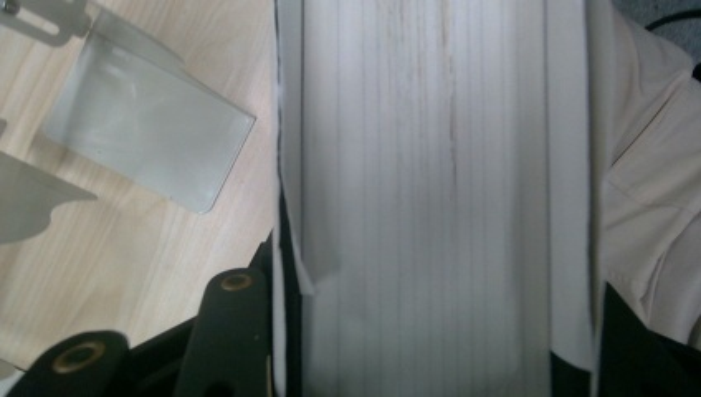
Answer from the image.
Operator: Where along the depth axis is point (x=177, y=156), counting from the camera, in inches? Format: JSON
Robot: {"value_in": 10.7}
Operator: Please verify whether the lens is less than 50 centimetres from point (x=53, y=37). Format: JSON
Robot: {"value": true}
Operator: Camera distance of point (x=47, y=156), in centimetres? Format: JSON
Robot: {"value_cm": 26.8}
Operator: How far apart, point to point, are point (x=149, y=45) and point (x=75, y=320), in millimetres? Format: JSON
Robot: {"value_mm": 219}
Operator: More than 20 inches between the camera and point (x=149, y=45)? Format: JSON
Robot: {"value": false}
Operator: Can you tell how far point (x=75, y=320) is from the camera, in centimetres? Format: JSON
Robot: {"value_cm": 27.7}
